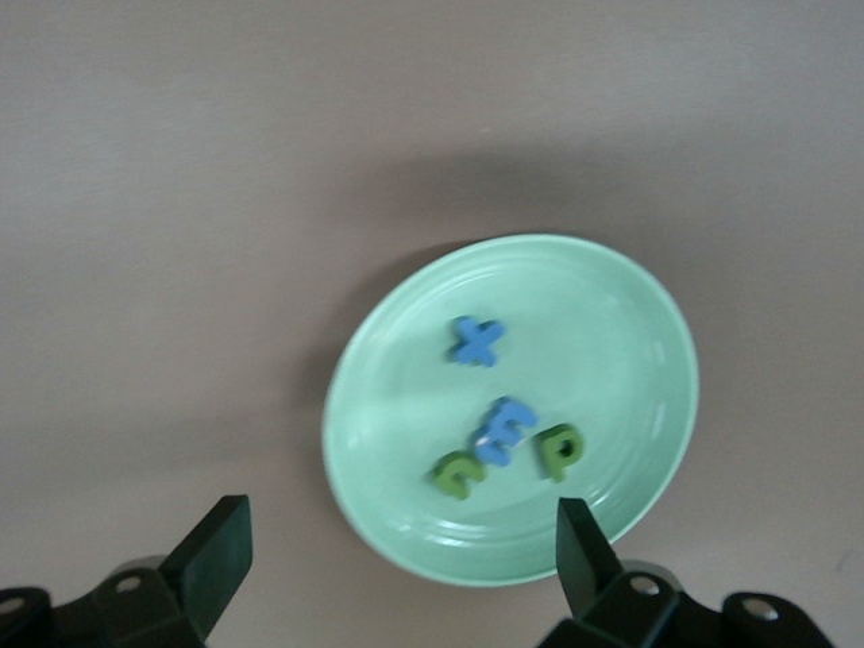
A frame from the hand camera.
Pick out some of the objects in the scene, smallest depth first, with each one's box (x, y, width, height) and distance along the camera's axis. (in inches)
1. blue letter: [452, 317, 53, 50], 10.7 in
2. blue letter: [473, 398, 64, 68], 11.3 in
3. mint green plate: [324, 235, 374, 351], 11.4 in
4. green letter: [433, 451, 53, 49], 11.4 in
5. green letter: [536, 424, 49, 58], 12.0 in

